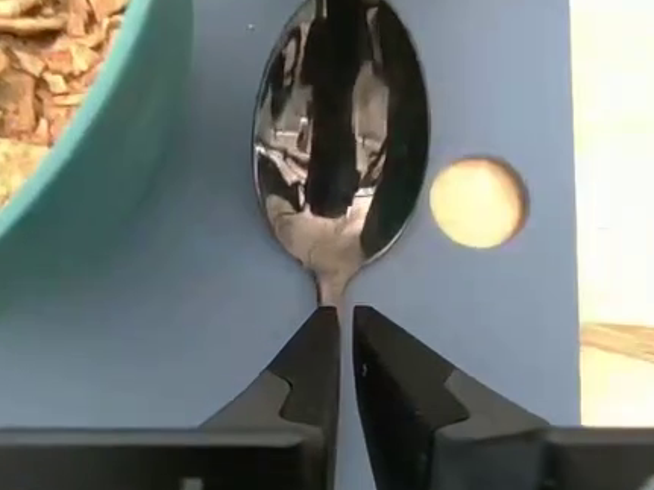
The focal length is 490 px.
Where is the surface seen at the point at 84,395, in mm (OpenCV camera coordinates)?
(-64, 39, 125)

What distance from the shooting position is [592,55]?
0.13 meters

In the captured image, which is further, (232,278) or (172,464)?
(232,278)

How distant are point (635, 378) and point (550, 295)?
3.0 centimetres

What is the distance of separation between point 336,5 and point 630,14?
0.08 m

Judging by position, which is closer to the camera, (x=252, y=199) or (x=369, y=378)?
(x=369, y=378)

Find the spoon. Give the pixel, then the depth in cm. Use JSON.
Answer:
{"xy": [339, 123], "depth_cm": 11.4}

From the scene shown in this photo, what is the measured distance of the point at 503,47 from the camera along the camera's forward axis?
13.0cm

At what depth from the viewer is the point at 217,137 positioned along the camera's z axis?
12.5 centimetres

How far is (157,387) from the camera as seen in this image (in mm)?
122

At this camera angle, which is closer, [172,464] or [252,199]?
[172,464]

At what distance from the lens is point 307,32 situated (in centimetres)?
11.5

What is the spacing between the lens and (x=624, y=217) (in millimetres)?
126

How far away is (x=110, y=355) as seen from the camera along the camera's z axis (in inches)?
4.90

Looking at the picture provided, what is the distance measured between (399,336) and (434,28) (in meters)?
0.09

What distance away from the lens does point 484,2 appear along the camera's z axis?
13.2cm

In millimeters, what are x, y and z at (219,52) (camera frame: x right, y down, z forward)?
(-29, -51, 127)
